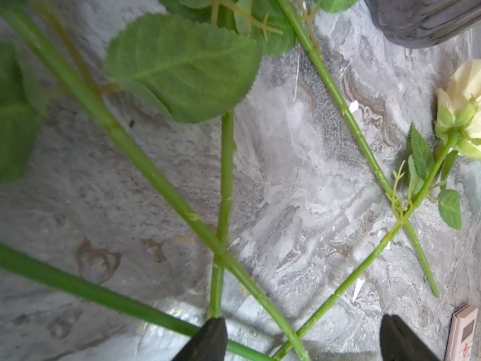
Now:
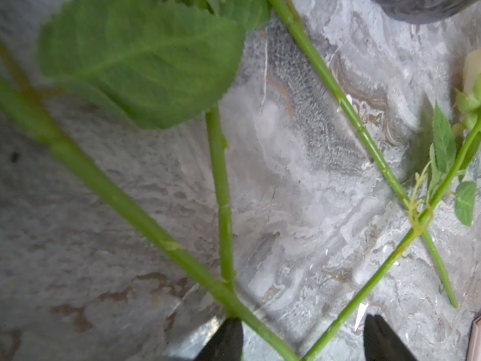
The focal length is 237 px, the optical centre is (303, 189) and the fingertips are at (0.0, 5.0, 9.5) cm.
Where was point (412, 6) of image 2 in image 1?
[407, 34]
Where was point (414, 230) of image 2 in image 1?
[400, 222]
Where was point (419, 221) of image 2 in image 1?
[403, 215]
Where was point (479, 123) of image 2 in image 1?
[451, 141]
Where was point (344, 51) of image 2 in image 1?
[354, 66]
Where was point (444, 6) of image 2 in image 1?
[433, 36]
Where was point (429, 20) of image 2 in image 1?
[420, 46]
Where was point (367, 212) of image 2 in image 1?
[366, 199]
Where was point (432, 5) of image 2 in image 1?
[424, 34]
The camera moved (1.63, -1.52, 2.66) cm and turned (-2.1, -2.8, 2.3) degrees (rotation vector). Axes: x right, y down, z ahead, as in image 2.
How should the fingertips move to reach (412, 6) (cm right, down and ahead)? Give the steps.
Same point in image 1: (407, 34)
Lens distortion: small
With the camera's turn undone = (407, 34) rotated by (2.1, 2.8, -2.3) degrees = (417, 13)
Parallax in y = 13 - 6 = 7 px, too small to triangulate
Depth ≈ 12.4 cm
Right of the camera ≈ 5.7 cm
Down from the camera ≈ -9.0 cm
From the fingertips = (right, down, depth) - fingertips = (5.7, -9.0, 12.4) - (0.0, 5.0, 9.5) = (5.7, -14.0, 2.9) cm
Between the fingers? no
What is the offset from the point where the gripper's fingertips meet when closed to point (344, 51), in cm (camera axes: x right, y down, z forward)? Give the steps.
Same point in image 1: (354, 66)
Lens distortion: small
With the camera's turn undone = (354, 66) rotated by (2.1, 2.8, -2.3) degrees = (362, 51)
Parallax in x = 362 - 344 = 18 px
Pixels from centre = 362 - 303 = 59 px
Depth = (focal length × move right - pixels from centre × move ahead) / parallax = (237 × 1.63 - 59 × 2.66) / 18 = (386.31 - 156.94) / 18 = 229.37 / 18 = 12.7 cm
Right of the camera ≈ 2.2 cm
Down from the camera ≈ -6.9 cm
From the fingertips = (right, down, depth) - fingertips = (2.2, -6.9, 12.7) - (0.0, 5.0, 9.5) = (2.2, -11.9, 3.2) cm
Between the fingers? no
